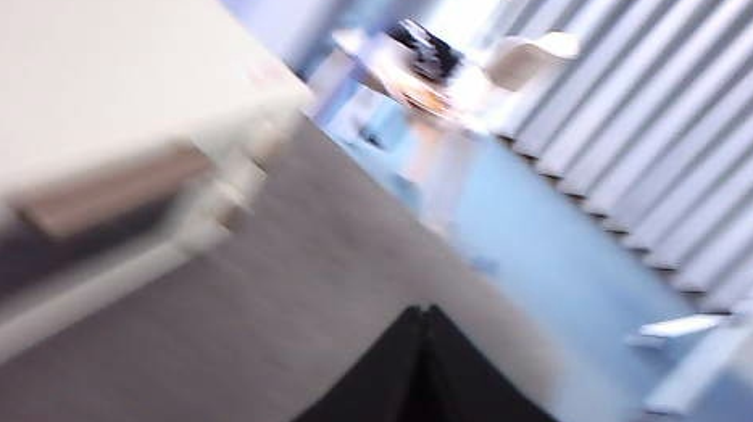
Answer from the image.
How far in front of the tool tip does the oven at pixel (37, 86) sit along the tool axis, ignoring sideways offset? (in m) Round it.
0.30 m
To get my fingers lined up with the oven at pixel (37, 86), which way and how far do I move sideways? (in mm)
216 mm to the left
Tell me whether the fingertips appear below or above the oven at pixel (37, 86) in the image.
below
